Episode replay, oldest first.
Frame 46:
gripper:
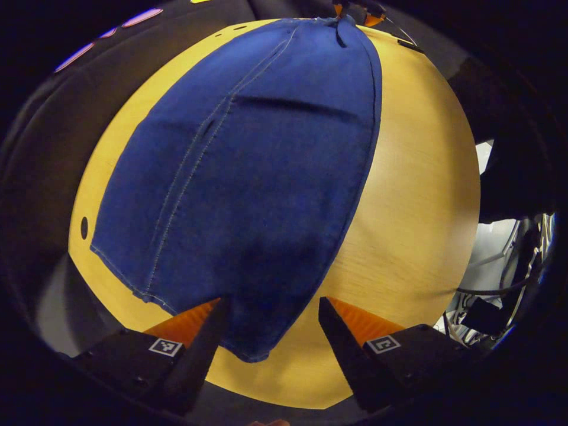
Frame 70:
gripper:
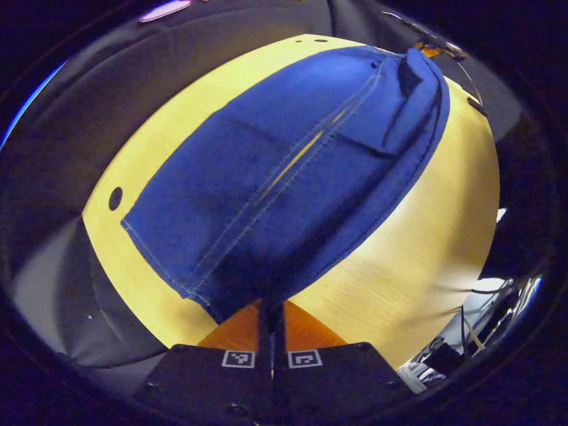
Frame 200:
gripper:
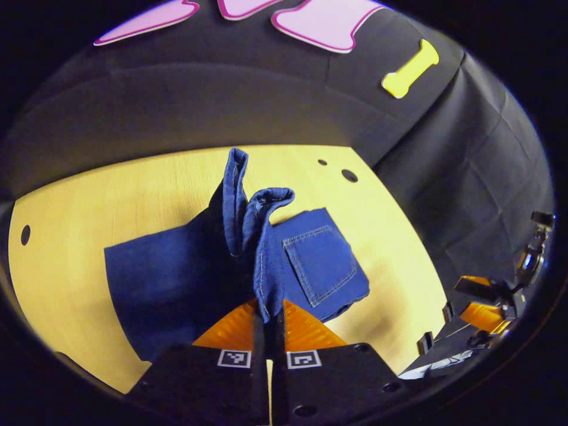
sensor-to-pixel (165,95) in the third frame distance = 18.7 cm.
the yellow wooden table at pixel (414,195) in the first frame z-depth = 14.9 cm.
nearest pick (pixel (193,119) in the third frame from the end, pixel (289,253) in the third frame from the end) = Pixel (289,253) in the third frame from the end.
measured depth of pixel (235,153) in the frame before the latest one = 19.2 cm.
